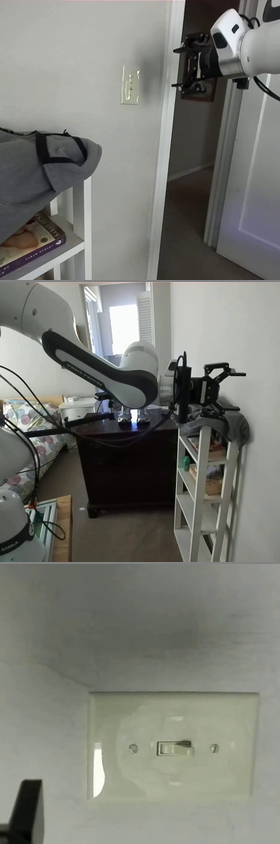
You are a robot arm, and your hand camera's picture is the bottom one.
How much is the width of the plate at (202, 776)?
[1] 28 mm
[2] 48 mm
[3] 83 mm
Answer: 3
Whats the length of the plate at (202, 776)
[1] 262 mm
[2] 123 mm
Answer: 2
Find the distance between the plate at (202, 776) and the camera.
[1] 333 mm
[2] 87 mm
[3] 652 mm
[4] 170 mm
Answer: 1
